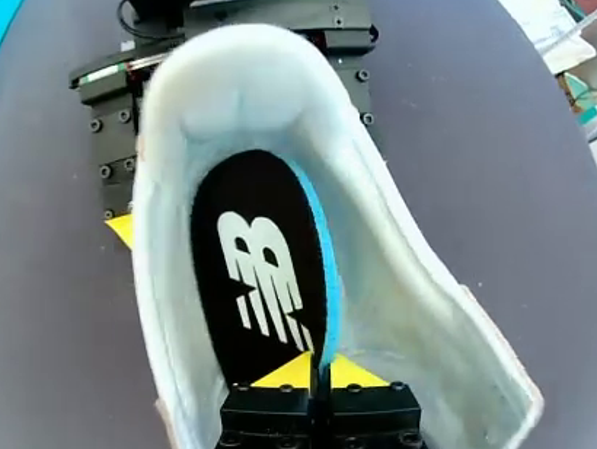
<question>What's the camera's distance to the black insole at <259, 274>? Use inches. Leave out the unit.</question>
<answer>4.5</answer>
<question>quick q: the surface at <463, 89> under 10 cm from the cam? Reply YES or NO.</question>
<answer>NO</answer>
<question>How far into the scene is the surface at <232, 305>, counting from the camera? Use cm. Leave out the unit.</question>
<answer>11.7</answer>
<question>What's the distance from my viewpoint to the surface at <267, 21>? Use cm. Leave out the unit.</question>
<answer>10.0</answer>
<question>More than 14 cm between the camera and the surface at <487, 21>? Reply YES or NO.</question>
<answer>YES</answer>
